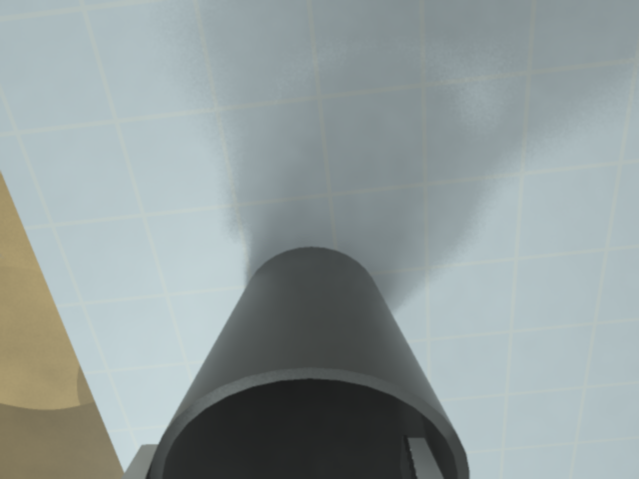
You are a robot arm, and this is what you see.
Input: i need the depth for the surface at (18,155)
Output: around 6.7 inches
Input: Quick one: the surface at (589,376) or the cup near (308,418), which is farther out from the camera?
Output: the surface at (589,376)
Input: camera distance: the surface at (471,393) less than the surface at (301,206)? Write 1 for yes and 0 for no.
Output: 0
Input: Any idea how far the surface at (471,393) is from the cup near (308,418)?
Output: around 3.3 inches
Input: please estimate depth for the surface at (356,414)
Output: around 7.0 inches
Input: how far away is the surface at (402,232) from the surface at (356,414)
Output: around 2.8 inches
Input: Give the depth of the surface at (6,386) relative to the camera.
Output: around 8.5 inches
